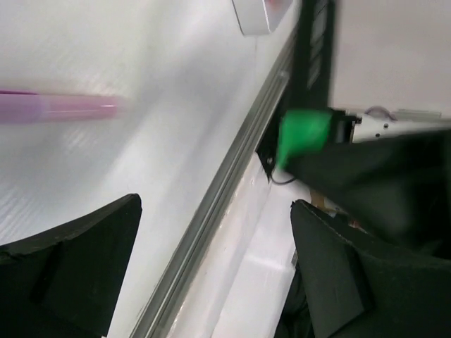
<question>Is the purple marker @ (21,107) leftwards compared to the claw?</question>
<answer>Yes.</answer>
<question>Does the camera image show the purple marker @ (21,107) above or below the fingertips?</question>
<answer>Above.</answer>
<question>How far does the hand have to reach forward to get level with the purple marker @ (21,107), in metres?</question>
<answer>Roughly 0.057m.</answer>
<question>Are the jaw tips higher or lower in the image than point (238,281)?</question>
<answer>Higher.</answer>
